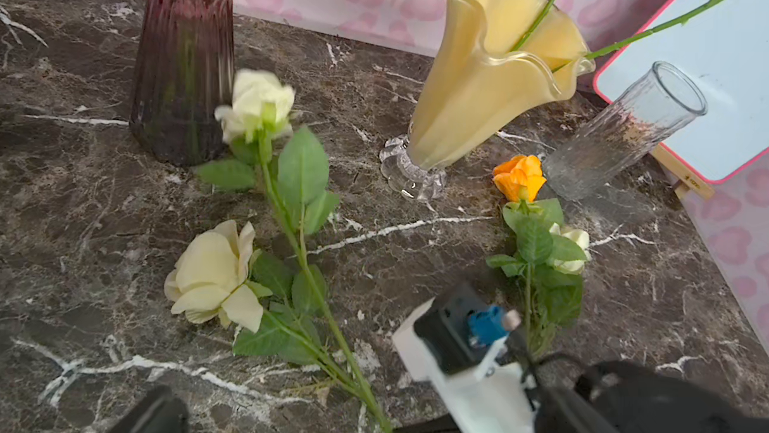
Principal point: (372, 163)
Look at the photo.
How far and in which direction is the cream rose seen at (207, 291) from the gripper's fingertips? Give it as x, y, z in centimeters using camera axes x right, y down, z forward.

(-11.9, 4.0, 23.8)

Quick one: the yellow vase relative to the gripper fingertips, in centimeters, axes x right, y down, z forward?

(10.8, -11.8, 27.0)

